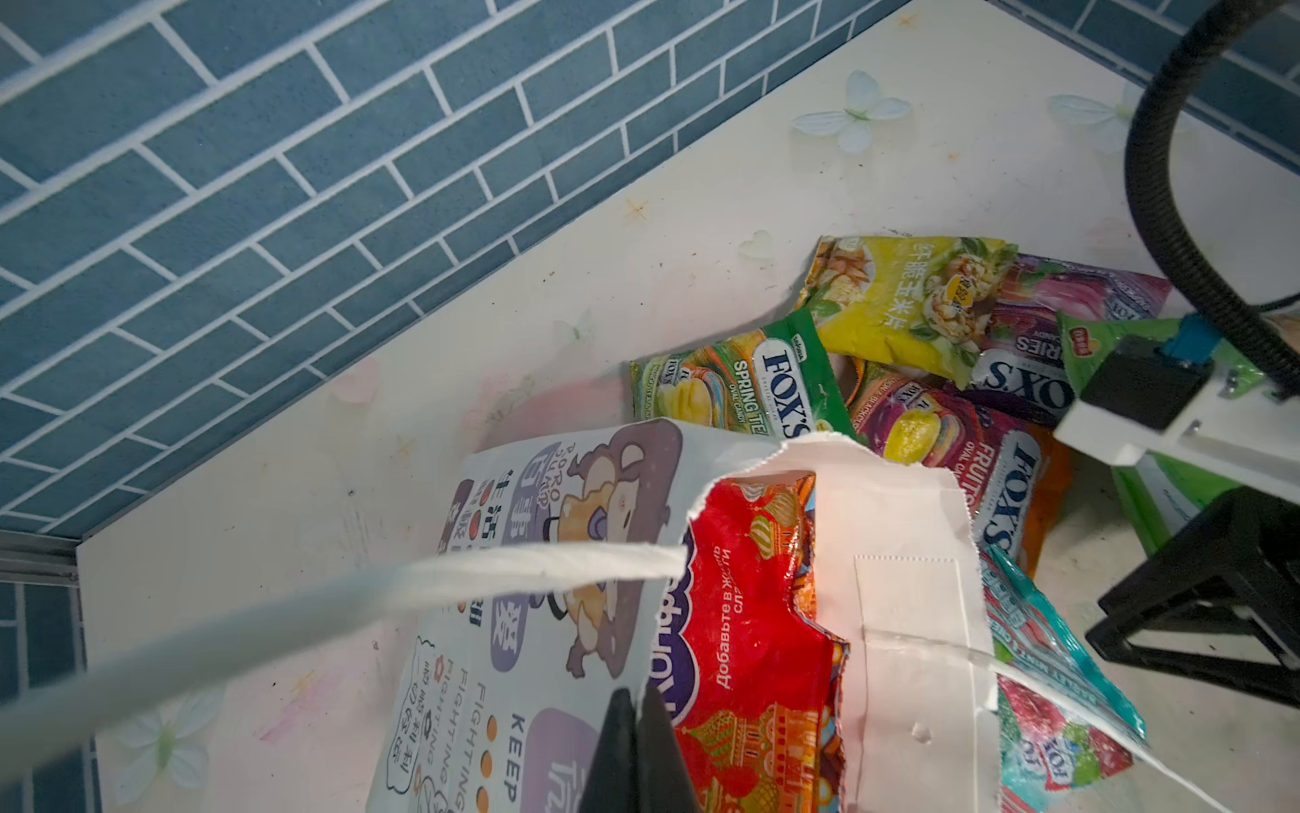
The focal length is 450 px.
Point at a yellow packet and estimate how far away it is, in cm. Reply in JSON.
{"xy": [900, 297], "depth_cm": 36.6}
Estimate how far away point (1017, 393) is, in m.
0.346
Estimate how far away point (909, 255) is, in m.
0.380
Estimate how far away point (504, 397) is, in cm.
43.8
